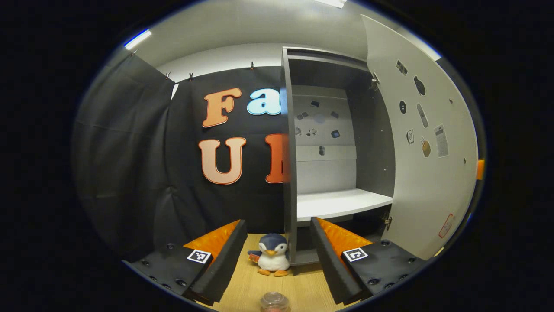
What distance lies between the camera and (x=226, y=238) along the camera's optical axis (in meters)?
0.101

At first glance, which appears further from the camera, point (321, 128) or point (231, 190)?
point (231, 190)

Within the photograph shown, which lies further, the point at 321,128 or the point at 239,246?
the point at 321,128

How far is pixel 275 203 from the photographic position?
764 mm

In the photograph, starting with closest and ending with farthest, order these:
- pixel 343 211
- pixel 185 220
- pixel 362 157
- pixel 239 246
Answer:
pixel 239 246
pixel 343 211
pixel 362 157
pixel 185 220

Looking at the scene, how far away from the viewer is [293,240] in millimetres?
305

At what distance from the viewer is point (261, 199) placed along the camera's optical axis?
30.24 inches

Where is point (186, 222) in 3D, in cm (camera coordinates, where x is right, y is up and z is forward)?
(-65.3, -54.3, 75.2)

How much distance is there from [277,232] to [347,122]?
2.746 feet

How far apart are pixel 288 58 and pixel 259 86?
0.545 m

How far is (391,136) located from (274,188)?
2.116 ft

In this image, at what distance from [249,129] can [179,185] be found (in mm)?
655

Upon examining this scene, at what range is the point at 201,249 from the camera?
0.075 meters

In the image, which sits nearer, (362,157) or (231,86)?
(362,157)

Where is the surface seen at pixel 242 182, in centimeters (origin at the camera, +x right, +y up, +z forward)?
(-19.2, -16.3, 77.7)

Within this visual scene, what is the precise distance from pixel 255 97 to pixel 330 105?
49.2 cm

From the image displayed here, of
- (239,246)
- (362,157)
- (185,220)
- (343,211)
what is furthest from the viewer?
(185,220)

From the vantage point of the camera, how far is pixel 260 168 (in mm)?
778

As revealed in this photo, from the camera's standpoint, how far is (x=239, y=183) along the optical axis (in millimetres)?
778

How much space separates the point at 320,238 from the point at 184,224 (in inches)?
42.39

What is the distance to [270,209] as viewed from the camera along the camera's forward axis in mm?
765

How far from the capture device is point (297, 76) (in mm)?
534

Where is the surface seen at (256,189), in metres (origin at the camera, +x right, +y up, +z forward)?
(-0.113, -0.206, 0.772)
